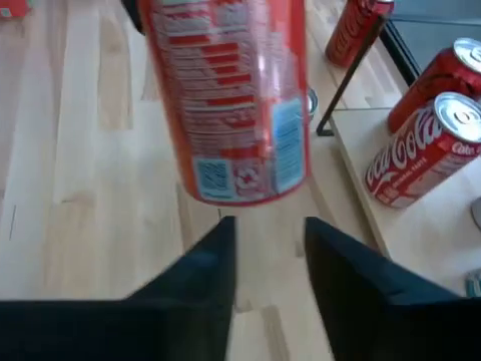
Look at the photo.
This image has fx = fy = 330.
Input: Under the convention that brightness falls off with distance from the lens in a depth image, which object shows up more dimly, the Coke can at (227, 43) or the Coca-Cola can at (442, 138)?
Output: the Coca-Cola can
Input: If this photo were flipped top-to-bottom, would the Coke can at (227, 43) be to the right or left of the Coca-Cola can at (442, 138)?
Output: left
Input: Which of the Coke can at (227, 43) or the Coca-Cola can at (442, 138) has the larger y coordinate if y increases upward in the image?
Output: the Coke can
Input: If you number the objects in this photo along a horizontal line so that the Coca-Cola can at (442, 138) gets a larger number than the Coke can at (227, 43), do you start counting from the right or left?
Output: left
